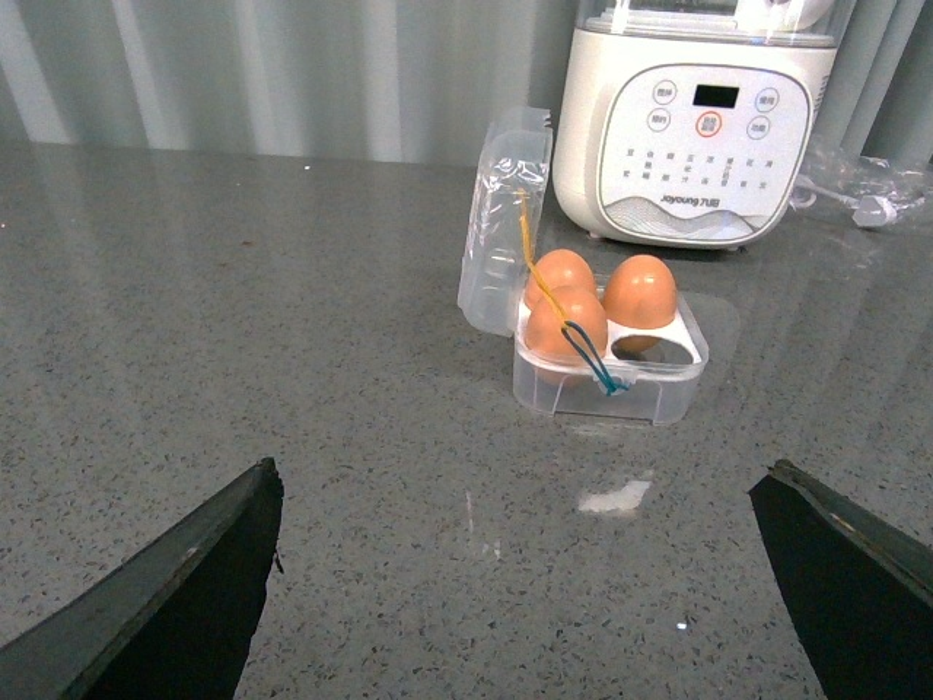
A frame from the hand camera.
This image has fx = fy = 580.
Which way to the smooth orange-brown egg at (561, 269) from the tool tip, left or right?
right

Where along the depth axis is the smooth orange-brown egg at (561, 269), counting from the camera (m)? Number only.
0.321

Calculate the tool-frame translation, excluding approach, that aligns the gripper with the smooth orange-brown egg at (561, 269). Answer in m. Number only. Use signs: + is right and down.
0.044, 0.048

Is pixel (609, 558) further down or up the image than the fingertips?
down

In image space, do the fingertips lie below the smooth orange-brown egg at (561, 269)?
yes

